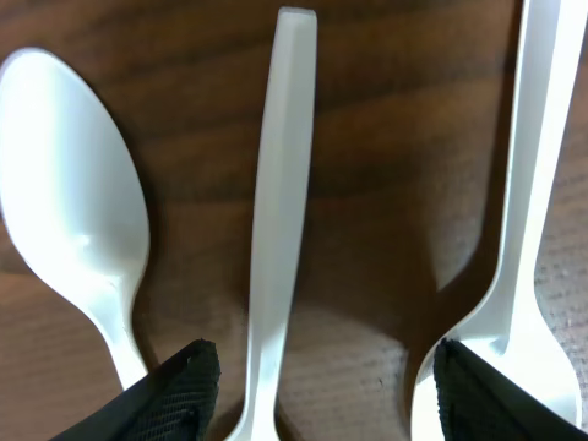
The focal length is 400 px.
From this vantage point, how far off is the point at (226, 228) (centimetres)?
10.0 centimetres.
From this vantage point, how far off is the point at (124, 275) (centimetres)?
10.4 centimetres.
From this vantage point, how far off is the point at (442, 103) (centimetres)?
8.4 centimetres.
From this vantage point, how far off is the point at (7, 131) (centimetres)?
9.8 centimetres.
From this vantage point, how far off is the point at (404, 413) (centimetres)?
10.7 centimetres.
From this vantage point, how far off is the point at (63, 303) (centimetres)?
11.3 centimetres.
